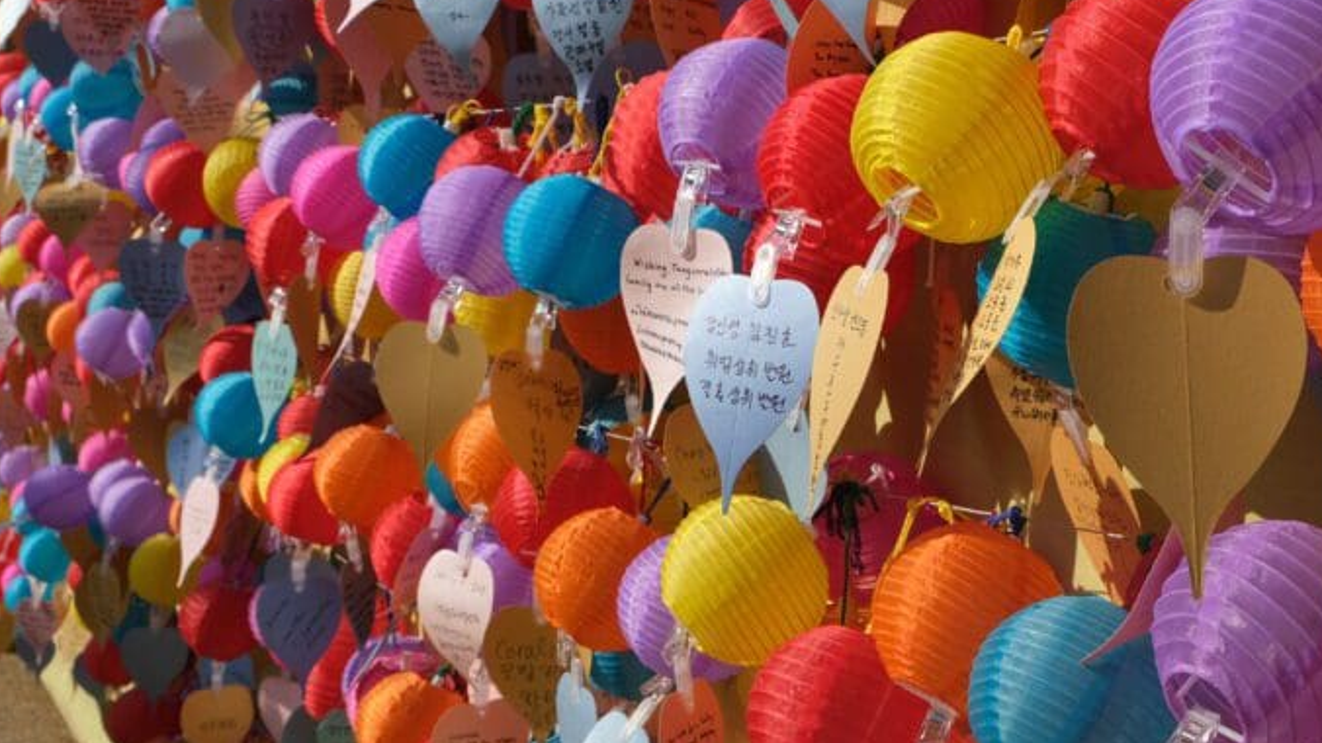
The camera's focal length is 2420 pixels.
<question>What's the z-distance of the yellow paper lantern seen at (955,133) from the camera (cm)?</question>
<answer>96.9cm from the camera.</answer>
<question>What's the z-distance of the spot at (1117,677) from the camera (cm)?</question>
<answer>93.9cm from the camera.</answer>
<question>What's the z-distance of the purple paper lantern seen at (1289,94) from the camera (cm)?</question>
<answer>80.9cm from the camera.</answer>
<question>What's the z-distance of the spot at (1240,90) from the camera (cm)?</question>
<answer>81.3cm from the camera.</answer>
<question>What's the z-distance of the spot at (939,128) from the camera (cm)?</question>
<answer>96.9cm from the camera.</answer>
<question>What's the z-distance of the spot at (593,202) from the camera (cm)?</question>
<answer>129.5cm from the camera.</answer>
